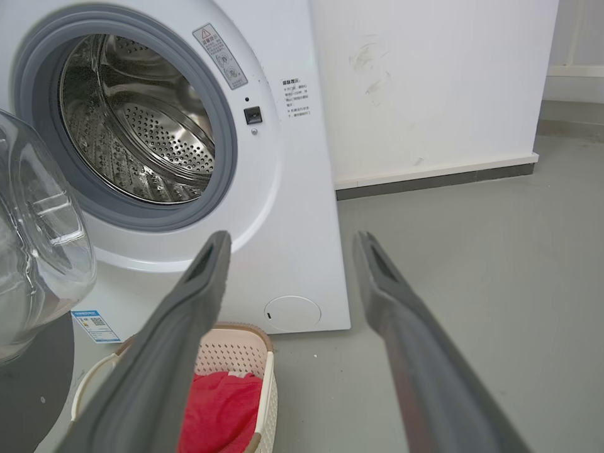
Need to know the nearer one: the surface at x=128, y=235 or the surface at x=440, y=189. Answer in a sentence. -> It looks like the surface at x=128, y=235 is nearer.
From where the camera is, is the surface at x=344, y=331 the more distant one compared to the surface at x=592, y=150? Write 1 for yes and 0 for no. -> 0
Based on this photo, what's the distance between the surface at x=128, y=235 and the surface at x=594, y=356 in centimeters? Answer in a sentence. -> That's roughly 87.2 cm.
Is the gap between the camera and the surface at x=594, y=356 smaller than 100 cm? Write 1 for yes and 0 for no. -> 1
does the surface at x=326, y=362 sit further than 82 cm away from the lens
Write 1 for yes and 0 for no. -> 0
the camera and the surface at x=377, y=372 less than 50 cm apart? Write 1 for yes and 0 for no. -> 0
